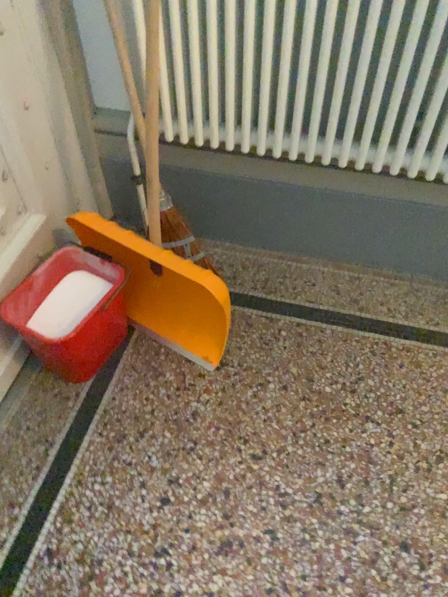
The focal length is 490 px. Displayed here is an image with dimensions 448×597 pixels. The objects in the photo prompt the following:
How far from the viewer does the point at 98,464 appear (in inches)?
50.9

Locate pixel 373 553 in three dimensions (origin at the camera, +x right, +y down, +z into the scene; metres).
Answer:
(0.35, 0.60, 1.14)

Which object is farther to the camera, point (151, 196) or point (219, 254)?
point (219, 254)

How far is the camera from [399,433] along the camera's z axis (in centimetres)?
132

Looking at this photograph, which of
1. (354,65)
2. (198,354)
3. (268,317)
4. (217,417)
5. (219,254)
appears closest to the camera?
(354,65)

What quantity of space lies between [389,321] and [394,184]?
43cm

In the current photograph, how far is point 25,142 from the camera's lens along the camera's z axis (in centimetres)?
131

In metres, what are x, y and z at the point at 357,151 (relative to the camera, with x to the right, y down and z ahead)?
(0.37, -0.39, 1.36)

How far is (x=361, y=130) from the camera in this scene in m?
1.30

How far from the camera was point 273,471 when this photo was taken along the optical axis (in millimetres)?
1266

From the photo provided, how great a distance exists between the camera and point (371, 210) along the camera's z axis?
152 cm

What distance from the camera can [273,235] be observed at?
1.71 m

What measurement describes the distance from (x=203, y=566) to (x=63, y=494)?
0.39 meters

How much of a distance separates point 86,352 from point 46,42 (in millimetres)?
840

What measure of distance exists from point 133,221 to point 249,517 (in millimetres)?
1107

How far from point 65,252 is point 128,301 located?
26cm

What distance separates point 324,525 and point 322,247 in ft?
2.88

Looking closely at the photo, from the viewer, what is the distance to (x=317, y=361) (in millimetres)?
1473

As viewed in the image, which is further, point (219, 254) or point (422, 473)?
point (219, 254)

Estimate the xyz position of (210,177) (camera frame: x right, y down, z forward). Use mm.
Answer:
(-42, -374, 1604)

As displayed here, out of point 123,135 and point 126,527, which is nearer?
point 126,527

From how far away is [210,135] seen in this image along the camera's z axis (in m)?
1.42

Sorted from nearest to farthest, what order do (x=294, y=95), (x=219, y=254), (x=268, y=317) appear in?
(x=294, y=95), (x=268, y=317), (x=219, y=254)
